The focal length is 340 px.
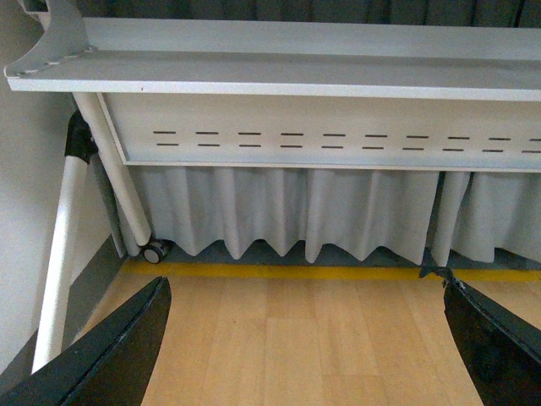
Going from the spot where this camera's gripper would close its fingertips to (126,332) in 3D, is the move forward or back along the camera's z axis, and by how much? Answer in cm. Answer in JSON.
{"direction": "back", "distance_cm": 2.7}

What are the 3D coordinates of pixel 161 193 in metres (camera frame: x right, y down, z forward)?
(-0.278, -0.037, 0.857)

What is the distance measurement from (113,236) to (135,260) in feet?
0.291

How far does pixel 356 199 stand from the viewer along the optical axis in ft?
2.823

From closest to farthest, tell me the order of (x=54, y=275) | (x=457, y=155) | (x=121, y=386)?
(x=121, y=386)
(x=54, y=275)
(x=457, y=155)

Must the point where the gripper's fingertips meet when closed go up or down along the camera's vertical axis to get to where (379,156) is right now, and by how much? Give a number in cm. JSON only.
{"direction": "up", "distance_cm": 13.5}

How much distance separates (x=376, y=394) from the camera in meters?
0.644

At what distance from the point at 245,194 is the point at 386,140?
35.4 centimetres

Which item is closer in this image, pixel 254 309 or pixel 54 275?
pixel 54 275

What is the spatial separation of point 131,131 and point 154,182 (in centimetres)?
16.3

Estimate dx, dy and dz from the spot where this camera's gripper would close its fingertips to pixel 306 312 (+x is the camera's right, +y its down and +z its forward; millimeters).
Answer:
(78, 228, 704)

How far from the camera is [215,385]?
0.663 meters

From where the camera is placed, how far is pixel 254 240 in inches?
36.48

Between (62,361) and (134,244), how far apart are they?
917mm

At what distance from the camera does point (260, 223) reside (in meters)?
0.900

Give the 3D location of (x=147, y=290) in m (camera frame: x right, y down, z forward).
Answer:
(-0.033, 0.022, 0.089)

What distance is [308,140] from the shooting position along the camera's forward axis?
0.740 m

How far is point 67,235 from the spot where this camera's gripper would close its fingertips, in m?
0.601

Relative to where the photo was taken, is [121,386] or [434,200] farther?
[434,200]

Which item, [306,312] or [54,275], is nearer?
[54,275]

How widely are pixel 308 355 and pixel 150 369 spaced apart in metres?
0.693

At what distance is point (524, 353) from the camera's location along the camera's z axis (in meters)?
0.070

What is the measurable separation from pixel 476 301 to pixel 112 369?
8.7cm

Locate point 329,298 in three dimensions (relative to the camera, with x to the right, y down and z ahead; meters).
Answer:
(0.147, 0.225, 0.839)

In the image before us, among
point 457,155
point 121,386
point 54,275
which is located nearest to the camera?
point 121,386

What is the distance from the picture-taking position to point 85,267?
2.498 feet

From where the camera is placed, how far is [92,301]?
2.545 ft
